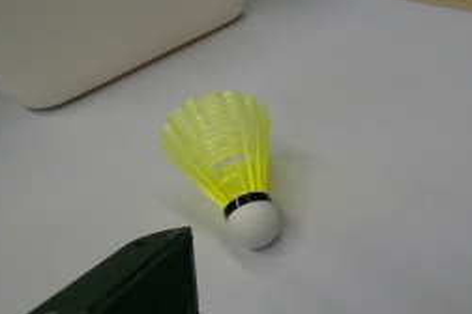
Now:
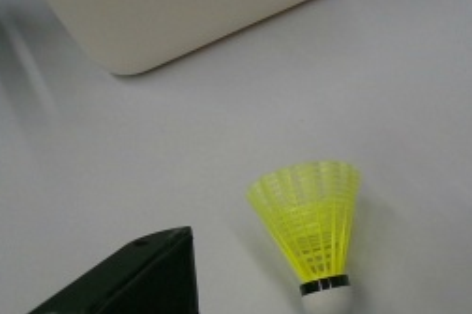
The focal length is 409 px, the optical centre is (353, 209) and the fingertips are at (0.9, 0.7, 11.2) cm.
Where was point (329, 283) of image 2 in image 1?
[248, 198]
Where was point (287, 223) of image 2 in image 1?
[200, 152]
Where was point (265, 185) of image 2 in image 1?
[173, 122]
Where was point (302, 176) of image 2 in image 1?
[207, 106]
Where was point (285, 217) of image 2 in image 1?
[198, 147]
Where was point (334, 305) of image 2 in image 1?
[258, 219]
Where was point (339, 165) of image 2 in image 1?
[243, 96]
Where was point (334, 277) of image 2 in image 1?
[253, 193]
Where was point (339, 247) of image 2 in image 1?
[256, 169]
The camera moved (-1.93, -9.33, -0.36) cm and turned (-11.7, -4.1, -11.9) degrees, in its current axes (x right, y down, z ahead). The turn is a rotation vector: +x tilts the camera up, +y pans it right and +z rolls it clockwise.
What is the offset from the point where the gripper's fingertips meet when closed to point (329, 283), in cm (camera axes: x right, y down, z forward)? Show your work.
Same point in image 1: (248, 198)
Lens distortion: small
Corrected for the turn = (248, 198) rotated by (11.7, 4.1, 11.9) degrees = (289, 95)
Shift in y = 95 - 283 = -188 px
Pixels from centre = 95 - 209 = -114 px
Depth = (focal length * move down - pixels from centre * move ahead) / shift = (409 * (-9.33) - (-114) * (-0.36)) / (-188) = (-3815.97 - 41.04) / (-188) = -3857.01 / (-188) = 20.5 cm
Right of the camera = (x - centre x) * depth / focal length = (329 - 353) * 20.5 / 409 = -1.2 cm
Down from the camera = (y - centre y) * depth / focal length = (283 - 209) * 20.5 / 409 = 3.7 cm
From the fingertips = (right, down, depth) - fingertips = (-1.2, 3.7, 20.5) - (0.9, 0.7, 11.2) = (-2.1, 3.0, 9.3) cm
Between the fingers? no
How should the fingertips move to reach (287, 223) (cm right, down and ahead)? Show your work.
Same point in image 1: (200, 152)
Lens distortion: small
Corrected for the turn = (200, 152) rotated by (11.7, 4.1, 11.9) degrees = (249, 37)
Shift in y = 37 - 223 = -186 px
Pixels from centre = 37 - 209 = -172 px
Depth = (focal length * move down - pixels from centre * move ahead) / shift = (409 * (-9.33) - (-172) * (-0.36)) / (-186) = (-3815.97 - 61.92) / (-186) = -3877.89 / (-186) = 20.8 cm
Right of the camera = (x - centre x) * depth / focal length = (287 - 353) * 20.8 / 409 = -3.4 cm
Down from the camera = (y - centre y) * depth / focal length = (223 - 209) * 20.8 / 409 = 0.7 cm
From the fingertips = (right, down, depth) - fingertips = (-3.4, 0.7, 20.8) - (0.9, 0.7, 11.2) = (-4.3, 0.0, 9.6) cm
Between the fingers? no
